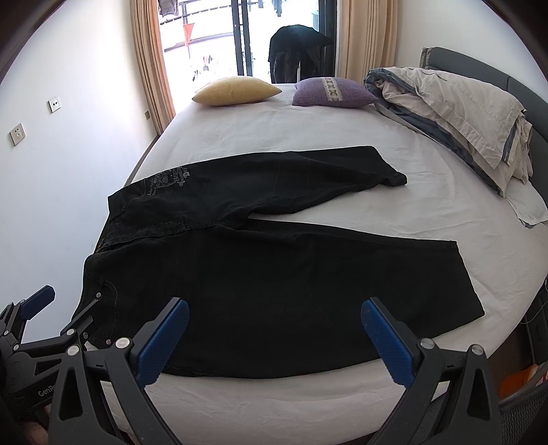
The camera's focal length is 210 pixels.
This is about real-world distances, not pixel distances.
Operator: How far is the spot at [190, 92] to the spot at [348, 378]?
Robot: 3076 millimetres.
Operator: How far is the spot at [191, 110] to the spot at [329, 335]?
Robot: 1070 millimetres.
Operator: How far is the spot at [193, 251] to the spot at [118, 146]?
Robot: 1719 millimetres.
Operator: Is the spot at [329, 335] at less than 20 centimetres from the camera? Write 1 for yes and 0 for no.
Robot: 0
